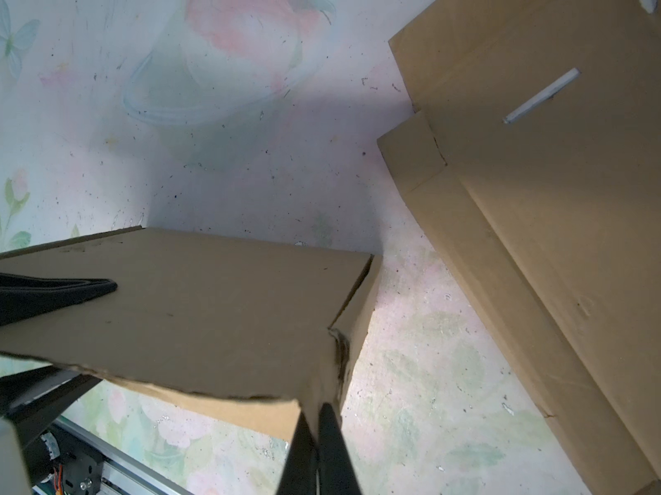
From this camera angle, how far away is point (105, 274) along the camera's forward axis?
185 mm

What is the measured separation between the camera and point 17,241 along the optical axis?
0.397 m

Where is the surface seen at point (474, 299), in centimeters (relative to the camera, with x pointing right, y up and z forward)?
(11.8, -4.1, 23.9)

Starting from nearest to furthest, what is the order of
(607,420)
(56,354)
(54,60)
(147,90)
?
(56,354) → (607,420) → (147,90) → (54,60)

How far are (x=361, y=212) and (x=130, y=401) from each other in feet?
1.219

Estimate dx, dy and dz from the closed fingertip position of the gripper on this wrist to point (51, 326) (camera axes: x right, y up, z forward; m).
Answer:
(-0.128, 0.019, 0.034)

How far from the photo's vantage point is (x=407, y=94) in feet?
0.860

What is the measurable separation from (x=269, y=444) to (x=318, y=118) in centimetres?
32.5

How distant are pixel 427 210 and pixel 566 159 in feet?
0.351

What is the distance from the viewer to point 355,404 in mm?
272

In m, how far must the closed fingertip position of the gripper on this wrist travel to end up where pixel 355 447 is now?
0.225

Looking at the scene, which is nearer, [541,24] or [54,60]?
[541,24]

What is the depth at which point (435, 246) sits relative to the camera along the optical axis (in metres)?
0.245

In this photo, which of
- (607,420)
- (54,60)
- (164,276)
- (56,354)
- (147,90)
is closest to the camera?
(56,354)

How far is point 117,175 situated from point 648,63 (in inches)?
20.39

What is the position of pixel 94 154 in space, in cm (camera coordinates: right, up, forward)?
(-31.3, 11.6, 35.7)

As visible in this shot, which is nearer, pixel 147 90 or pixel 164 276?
pixel 164 276

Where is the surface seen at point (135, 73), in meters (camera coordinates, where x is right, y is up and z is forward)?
(-0.242, 0.201, 0.340)

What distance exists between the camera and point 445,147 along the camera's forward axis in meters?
0.252

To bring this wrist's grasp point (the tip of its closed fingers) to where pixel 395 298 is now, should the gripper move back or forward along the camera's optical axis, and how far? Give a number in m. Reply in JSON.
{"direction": "forward", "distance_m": 0.171}

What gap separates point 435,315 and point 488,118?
16.2 cm

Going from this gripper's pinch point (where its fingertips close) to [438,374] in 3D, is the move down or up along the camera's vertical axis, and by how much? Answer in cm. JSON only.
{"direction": "down", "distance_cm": 5.3}

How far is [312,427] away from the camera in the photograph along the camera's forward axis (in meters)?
0.079

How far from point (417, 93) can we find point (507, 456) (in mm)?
300

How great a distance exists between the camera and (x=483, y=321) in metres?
0.245

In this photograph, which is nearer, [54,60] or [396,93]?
[396,93]

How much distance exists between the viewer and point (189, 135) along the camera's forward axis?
32.0 centimetres
